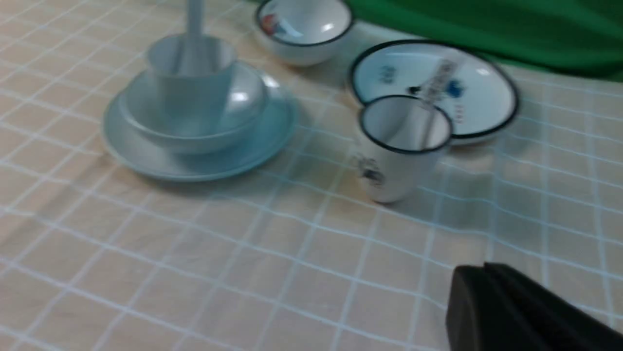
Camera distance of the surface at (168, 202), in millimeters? Around 370 millimeters.
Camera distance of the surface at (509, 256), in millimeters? Around 359 millimeters.
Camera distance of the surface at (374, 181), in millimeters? Around 370 millimeters.
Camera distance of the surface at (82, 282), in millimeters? Around 317 millimeters.
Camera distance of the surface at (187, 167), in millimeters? Around 378 millimeters.
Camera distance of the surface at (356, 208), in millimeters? Around 380 millimeters.
